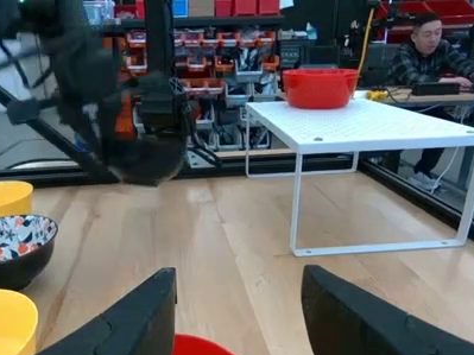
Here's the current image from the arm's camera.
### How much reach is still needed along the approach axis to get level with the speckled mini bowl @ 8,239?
Around 31 cm forward.

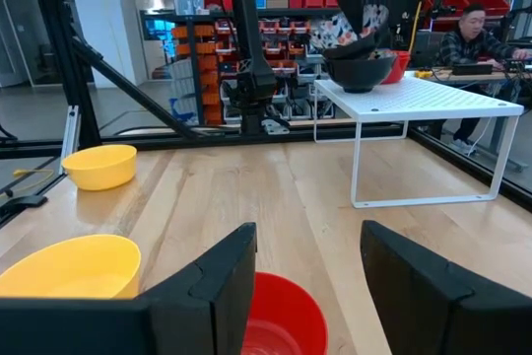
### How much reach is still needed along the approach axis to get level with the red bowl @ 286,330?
Around 11 cm forward.

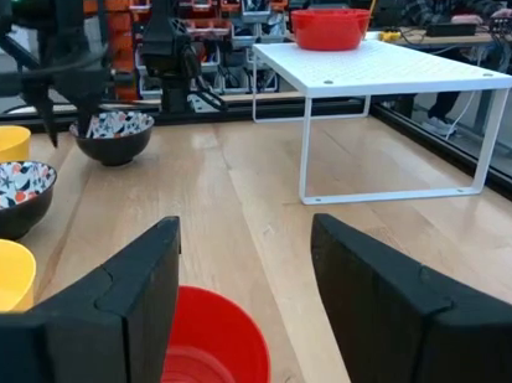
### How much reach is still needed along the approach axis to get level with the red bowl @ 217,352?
Around 11 cm forward.

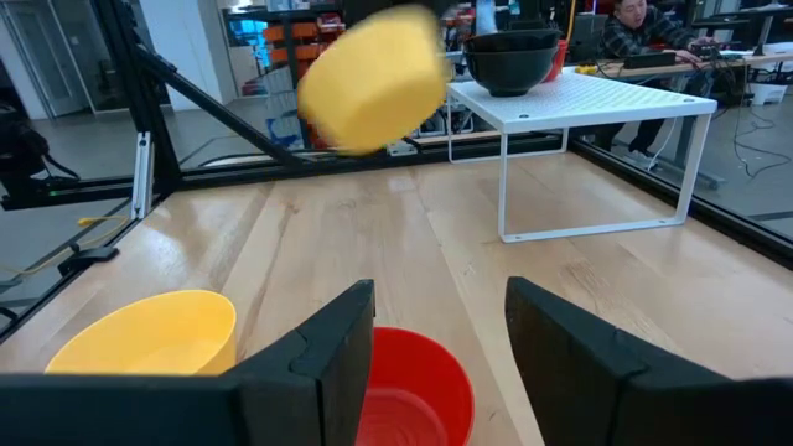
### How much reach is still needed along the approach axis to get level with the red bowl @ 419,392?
Around 11 cm forward.

